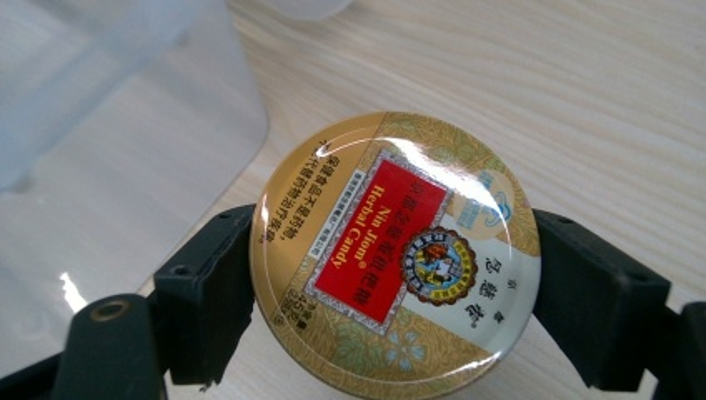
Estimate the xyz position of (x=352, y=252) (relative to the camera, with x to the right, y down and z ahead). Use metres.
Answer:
(0.000, 0.011, 0.074)

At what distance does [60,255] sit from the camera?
0.173m

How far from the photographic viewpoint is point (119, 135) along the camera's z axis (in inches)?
7.64

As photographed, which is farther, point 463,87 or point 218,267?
point 463,87

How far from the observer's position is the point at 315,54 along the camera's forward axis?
0.694ft

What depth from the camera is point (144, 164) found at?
0.619ft

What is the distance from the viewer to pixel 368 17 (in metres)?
0.221

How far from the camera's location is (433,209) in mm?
75

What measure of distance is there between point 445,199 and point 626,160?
16.4 centimetres

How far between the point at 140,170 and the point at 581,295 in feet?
0.648

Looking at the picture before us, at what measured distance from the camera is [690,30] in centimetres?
21.2

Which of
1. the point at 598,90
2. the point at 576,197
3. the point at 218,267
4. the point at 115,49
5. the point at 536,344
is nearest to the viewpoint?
the point at 218,267

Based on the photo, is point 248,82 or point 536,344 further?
point 248,82

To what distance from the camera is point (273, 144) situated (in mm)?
191

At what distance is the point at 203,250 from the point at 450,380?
0.053 m

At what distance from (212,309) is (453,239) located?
4.8 centimetres

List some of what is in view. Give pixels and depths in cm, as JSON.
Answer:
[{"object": "round gold candy tin", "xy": [395, 255], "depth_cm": 7.3}]

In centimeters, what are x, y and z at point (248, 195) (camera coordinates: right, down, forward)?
(-5.2, -0.2, 18.1)
